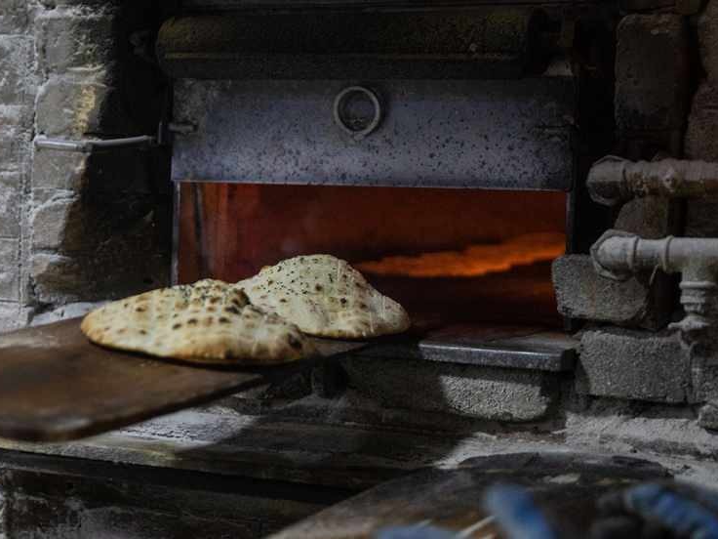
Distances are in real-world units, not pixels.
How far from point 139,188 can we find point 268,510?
94 cm

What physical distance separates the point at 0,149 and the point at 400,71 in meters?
1.13

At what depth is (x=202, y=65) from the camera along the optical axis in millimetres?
2889

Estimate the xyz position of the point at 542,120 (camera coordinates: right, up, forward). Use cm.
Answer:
(42, 34, 275)

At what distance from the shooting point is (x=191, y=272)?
318 centimetres

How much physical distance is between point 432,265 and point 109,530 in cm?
109

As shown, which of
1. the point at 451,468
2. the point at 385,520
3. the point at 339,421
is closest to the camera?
the point at 385,520

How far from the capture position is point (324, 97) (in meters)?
2.95

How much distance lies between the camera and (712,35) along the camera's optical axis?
99.1 inches

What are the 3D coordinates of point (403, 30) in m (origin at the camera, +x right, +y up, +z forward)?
(0.10, 0.54, 2.70)

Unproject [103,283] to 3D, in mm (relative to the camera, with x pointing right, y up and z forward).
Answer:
(-672, -37, 3118)

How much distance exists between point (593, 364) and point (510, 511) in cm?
120

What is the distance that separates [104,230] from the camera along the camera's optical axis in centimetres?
309

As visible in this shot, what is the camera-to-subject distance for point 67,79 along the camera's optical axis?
304 cm

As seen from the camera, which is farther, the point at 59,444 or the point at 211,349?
the point at 59,444

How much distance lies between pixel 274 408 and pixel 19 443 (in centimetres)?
61

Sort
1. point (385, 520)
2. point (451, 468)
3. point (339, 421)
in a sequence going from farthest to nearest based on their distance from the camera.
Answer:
1. point (339, 421)
2. point (451, 468)
3. point (385, 520)

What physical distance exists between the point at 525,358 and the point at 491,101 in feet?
2.05

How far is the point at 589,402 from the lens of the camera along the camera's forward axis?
2.66m

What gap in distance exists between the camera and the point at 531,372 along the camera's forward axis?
2.64m

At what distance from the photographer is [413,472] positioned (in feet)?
7.51

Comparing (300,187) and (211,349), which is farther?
(300,187)

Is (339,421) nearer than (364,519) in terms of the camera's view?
No
